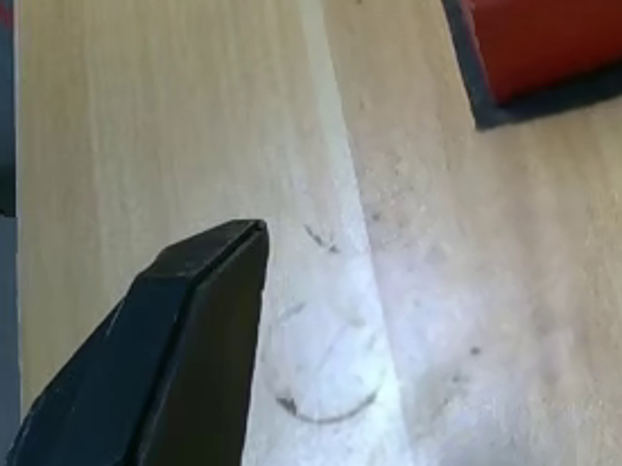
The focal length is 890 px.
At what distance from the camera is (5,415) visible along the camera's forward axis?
3.536ft

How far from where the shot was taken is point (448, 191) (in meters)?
0.209

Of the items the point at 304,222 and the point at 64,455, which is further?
the point at 304,222

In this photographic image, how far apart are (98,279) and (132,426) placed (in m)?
0.148

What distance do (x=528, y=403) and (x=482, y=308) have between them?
0.92 inches

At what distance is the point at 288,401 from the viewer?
0.661 ft

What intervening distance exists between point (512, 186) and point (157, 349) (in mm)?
131

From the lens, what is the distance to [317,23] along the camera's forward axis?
0.239m

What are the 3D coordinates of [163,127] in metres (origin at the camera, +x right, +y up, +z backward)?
(-0.038, 0.028, -0.240)

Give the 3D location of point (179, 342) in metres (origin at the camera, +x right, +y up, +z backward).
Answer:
(-0.013, -0.011, -0.094)

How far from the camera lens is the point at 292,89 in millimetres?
233

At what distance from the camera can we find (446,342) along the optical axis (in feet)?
0.642

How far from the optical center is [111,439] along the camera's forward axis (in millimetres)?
83

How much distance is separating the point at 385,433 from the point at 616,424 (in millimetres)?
49

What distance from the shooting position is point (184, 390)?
9.4cm

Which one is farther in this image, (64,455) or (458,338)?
(458,338)

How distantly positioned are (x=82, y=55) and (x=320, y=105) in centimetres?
7.3

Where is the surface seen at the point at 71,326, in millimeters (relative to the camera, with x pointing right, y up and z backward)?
(-57, -23, -224)

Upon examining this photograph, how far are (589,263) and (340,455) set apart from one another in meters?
0.069

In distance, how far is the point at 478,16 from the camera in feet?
0.605
